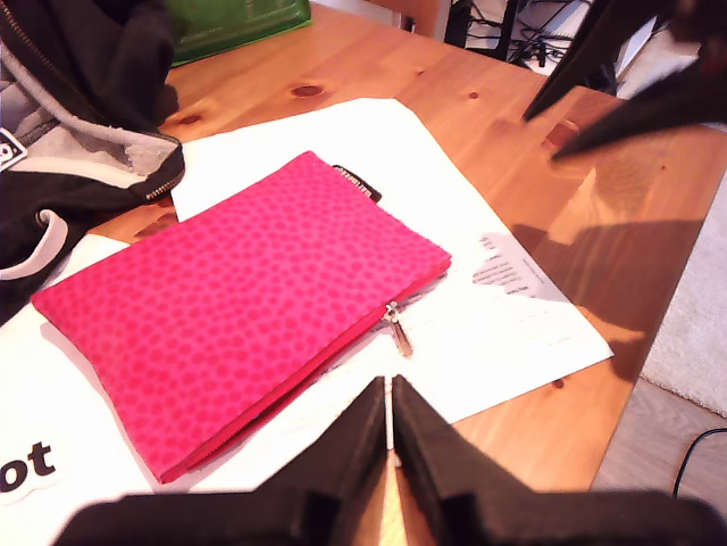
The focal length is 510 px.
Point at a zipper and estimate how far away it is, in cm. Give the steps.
Position in the image: (308, 371)
Endpoints: (172, 480), (449, 265)
Apparent span = sqrt((449 - 172)**2 + (480 - 265)**2) = 351 px
True span ~ 19.3 cm
Distance from the camera = focal length * true span / apparent span = 510 * 19.3 / 351 = 28.0 cm
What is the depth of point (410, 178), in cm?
39.9
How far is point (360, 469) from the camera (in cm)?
8.7
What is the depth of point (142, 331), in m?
0.27
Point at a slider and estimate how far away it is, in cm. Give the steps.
Position in the image: (393, 308)
Endpoints: (387, 304), (406, 357)
Apparent span = sqrt((406 - 387)**2 + (357 - 304)**2) = 56 px
True span ~ 3.2 cm
Distance from the camera = focal length * true span / apparent span = 510 * 3.2 / 56 = 29.1 cm
